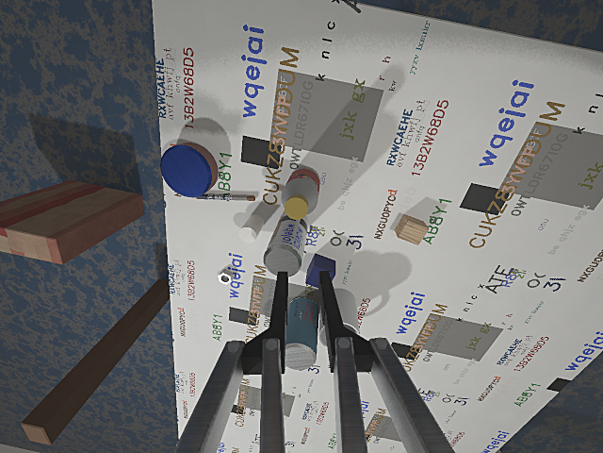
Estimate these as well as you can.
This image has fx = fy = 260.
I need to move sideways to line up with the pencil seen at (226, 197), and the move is 123 mm left.
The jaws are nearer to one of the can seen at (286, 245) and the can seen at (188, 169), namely the can seen at (286, 245).
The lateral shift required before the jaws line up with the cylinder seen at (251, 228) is 76 mm left.
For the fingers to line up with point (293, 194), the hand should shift 6 mm left.
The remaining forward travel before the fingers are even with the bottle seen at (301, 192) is 197 mm.
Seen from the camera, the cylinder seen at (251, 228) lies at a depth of 425 mm.
